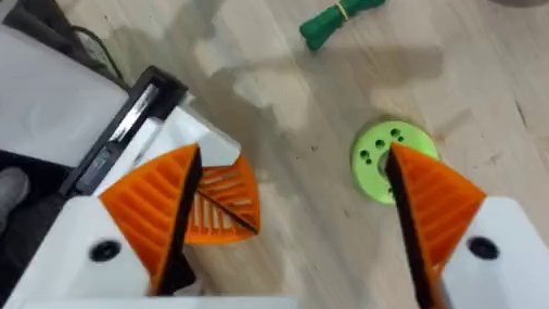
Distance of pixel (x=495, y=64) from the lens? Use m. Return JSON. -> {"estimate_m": 0.402}
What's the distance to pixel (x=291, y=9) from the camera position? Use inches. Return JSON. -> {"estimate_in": 16.1}
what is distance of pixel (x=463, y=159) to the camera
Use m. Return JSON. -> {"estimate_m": 0.428}
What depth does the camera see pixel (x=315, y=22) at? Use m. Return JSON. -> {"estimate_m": 0.392}
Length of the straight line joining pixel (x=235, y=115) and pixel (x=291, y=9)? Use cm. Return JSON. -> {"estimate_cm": 12.7}
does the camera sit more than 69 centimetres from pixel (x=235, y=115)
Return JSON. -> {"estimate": false}
